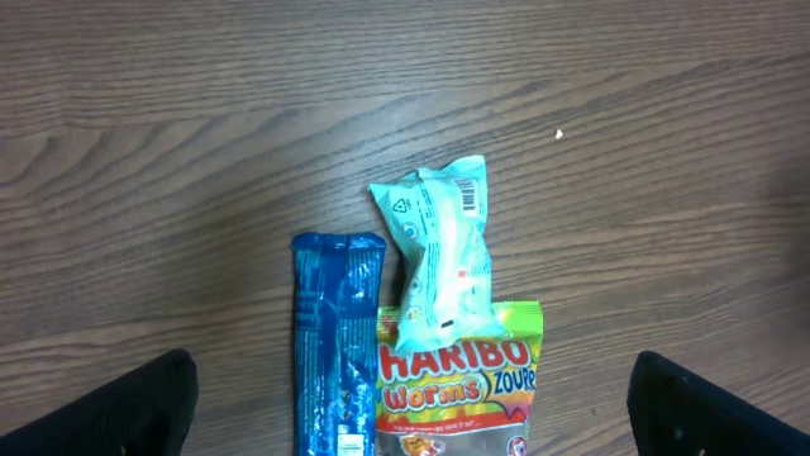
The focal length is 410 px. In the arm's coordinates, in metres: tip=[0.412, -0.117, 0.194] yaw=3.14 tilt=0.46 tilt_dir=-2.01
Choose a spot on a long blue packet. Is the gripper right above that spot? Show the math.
Long blue packet: at (338, 259)
Spot straight below the gripper: (350, 267)
Gap right in the picture ≈ -0.007 m
Gap up in the picture ≈ 0.006 m
Picture right, in the arm's axes = (cos(yaw), sin(yaw)) = (cos(3.14), sin(3.14)) = (-1.000, 0.002)
Picture up, in the arm's axes = (-sin(yaw), cos(yaw)) = (-0.002, -1.000)
Move = gap right × picture right + gap up × picture up = -0.007 × (-1.000, 0.002) + 0.006 × (-0.002, -1.000) = (0.007, -0.006) m
New position = tip + move = (0.412, -0.117) + (0.007, -0.006) = (0.419, -0.123) m
Length of the move = √(0.007² + (-0.006)²) = 0.009 m
Lined up (within 0.02 m)? 0.009 < 0.02, so yes
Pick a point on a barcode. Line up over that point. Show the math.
Barcode: at (468, 184)
Spot straight below the gripper: (350, 267)
Gap right in the picture ≈ 0.079 m
Gap up in the picture ≈ 0.056 m
Picture right, in the arm's axes = (cos(yaw), sin(yaw)) = (cos(3.14), sin(3.14)) = (-1.000, 0.002)
Picture up, in the arm's axes = (-sin(yaw), cos(yaw)) = (-0.002, -1.000)
Move = gap right × picture right + gap up × picture up = 0.079 × (-1.000, 0.002) + 0.056 × (-0.002, -1.000) = (-0.079, -0.056) m
New position = tip + move = (0.412, -0.117) + (-0.079, -0.056) = (0.333, -0.173) m
Length of the move = √((-0.079)² + (-0.056)²) = 0.097 m
Lined up already (within 0.02 m)? 0.097 ≥ 0.02, so no
